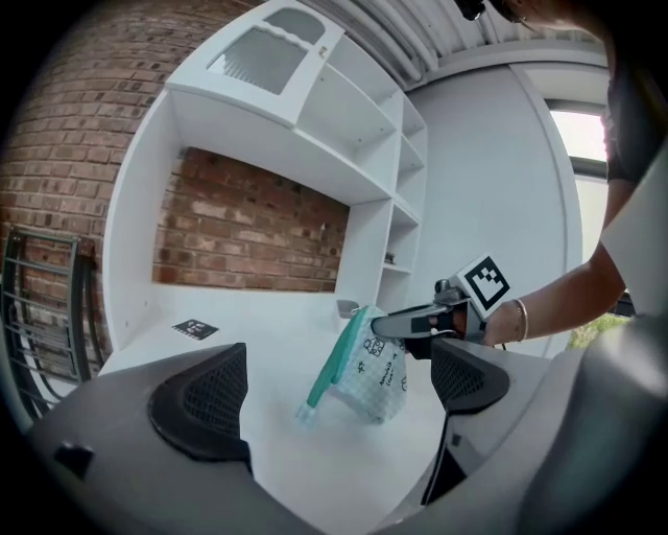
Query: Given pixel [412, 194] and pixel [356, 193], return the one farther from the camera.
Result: Pixel [412, 194] is farther.
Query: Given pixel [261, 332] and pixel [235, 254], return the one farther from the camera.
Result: Pixel [235, 254] is farther.
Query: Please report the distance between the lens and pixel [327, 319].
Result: Around 59 cm.
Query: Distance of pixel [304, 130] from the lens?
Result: Approximately 51 cm.
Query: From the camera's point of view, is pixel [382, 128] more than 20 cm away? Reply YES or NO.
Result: YES
